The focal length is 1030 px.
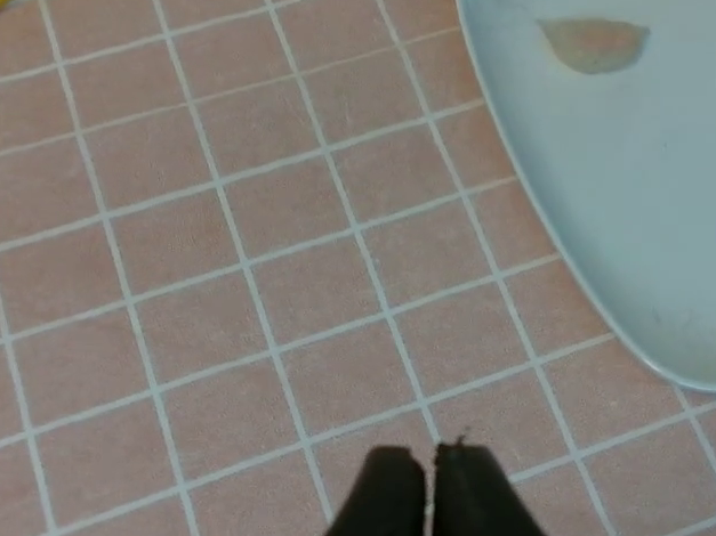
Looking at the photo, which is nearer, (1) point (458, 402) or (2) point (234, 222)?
(1) point (458, 402)

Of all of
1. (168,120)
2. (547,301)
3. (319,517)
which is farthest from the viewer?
(168,120)

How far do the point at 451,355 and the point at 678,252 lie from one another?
104 millimetres

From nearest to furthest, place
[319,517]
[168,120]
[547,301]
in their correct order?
[319,517]
[547,301]
[168,120]

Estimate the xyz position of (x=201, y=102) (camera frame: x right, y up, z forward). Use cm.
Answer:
(-6.8, 7.2, 45.2)

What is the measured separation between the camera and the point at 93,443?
0.397 metres

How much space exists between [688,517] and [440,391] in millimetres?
104

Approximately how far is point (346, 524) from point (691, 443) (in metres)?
0.327

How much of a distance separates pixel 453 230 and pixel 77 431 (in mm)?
168

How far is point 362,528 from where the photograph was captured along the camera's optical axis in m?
0.094

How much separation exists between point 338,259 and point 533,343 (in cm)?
8.7

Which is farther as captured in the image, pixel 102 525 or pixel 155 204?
pixel 155 204

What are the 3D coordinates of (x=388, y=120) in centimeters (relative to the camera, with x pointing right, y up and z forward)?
(1.3, 6.5, 44.9)

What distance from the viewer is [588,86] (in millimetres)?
448

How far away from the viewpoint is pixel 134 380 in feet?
1.332

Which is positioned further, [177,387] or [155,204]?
[155,204]

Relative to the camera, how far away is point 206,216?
0.433 m

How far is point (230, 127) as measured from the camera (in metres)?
0.448

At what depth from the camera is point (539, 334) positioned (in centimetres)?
41.0

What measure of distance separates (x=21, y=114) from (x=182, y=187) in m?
0.079

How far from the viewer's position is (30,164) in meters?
0.442

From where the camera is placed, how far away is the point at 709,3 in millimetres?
463

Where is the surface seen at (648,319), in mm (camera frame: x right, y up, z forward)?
(115, -21, 405)
